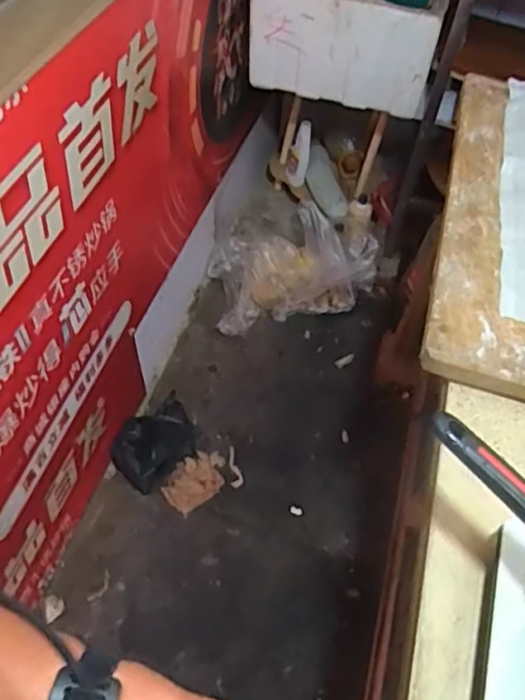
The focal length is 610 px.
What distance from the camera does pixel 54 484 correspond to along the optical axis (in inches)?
48.15

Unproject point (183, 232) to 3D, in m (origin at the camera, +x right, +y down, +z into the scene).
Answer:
(-0.198, -0.295, 1.537)

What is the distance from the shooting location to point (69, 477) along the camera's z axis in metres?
1.291

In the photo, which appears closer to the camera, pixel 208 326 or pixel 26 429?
pixel 26 429

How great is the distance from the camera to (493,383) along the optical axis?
0.755m

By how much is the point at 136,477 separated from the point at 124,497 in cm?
5.3

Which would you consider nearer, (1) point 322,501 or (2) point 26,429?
(2) point 26,429

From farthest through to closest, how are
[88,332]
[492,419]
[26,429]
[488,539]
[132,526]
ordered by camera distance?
[132,526], [88,332], [26,429], [492,419], [488,539]

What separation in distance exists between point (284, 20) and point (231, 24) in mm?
153

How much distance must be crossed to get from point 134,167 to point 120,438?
643 millimetres

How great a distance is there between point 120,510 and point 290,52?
3.831 feet

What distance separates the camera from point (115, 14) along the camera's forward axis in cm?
93.1

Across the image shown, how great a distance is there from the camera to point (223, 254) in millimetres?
1788

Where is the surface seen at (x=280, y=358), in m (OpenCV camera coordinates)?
(0.051, 0.023, 1.705)

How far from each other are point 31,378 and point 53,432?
0.552 ft

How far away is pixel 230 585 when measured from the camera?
4.476 ft

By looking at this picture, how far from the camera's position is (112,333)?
130.0cm

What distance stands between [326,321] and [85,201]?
36.48 inches

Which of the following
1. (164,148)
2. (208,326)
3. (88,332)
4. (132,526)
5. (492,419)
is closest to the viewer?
(492,419)

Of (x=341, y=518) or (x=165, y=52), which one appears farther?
(x=341, y=518)

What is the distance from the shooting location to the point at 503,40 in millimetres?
1634

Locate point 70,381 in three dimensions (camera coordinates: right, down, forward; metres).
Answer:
(-0.357, 0.057, 1.154)

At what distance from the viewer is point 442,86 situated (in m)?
1.481
